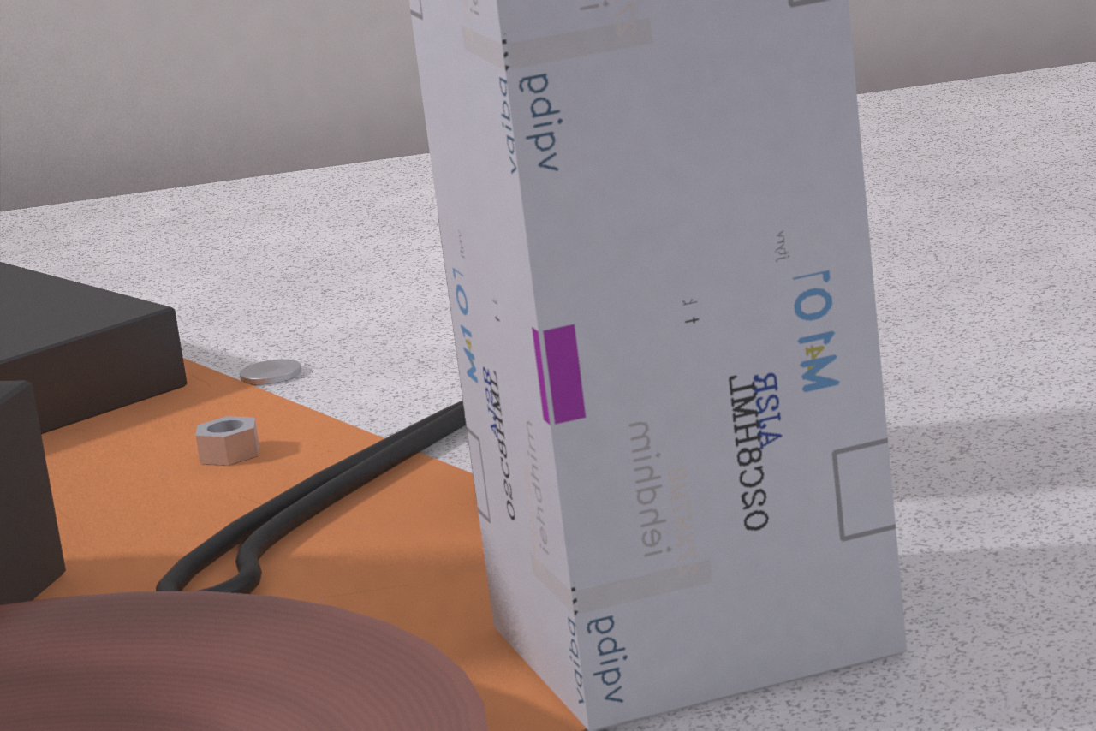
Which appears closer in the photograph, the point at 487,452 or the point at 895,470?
the point at 487,452

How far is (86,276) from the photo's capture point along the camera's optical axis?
1.01 m

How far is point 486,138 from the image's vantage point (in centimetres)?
58.1

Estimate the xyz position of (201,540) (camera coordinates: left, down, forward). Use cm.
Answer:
(8.8, 4.5, 74.0)

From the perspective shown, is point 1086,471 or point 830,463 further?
point 1086,471

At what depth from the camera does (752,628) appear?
606mm

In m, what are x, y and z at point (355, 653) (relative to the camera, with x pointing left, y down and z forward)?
(0.041, 0.061, 0.615)

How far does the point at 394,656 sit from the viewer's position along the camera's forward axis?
60.8 centimetres

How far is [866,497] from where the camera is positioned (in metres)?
0.61

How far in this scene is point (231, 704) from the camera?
616 millimetres

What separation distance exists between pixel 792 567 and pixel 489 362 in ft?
0.25

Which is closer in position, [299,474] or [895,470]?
[895,470]

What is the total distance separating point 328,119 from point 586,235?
60.7cm

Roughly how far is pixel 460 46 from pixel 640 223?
0.05 meters

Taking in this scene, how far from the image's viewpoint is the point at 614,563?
59.2 cm

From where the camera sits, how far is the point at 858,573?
2.003 ft

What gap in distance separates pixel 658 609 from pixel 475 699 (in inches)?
1.77
